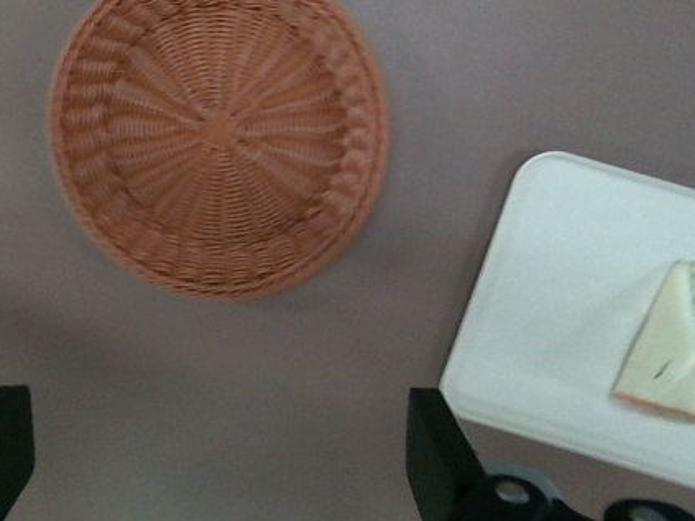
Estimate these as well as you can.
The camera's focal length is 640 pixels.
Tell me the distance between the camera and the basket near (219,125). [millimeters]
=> 579
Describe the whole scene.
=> A woven, reddish-orange basket and a white tray sit on a plain grey-brown surface, seen from above. A pale wedge-like item rests on the tray and is cut off by the right edge of the photo. Dark parts of a gripper show along the bottom.
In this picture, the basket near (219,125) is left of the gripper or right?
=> left
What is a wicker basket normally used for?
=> Holding or serving things, such as bread or fruit
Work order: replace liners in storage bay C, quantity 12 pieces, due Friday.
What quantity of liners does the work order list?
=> 12 pieces
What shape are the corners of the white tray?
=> The white tray's corners are rounded.
